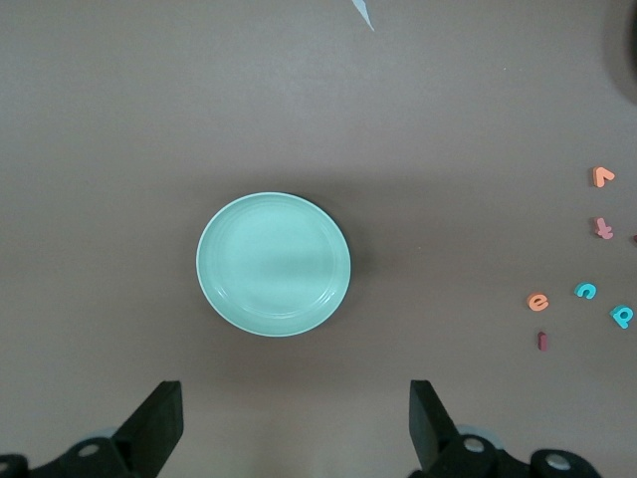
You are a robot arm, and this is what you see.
**Looking at this frame, should the TCP go left to align with the green plate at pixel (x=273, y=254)? True or false?**
True

**Find the gripper-frame vertical offset from the pointing axis to the green plate. In mm, please. Roughly is fine. Don't use digits.**
Up eighteen millimetres

**how far do I still have to push forward to be even with the green plate
In mm, please. Roughly is fine. Don't use digits.**
Three hundred forty-six millimetres

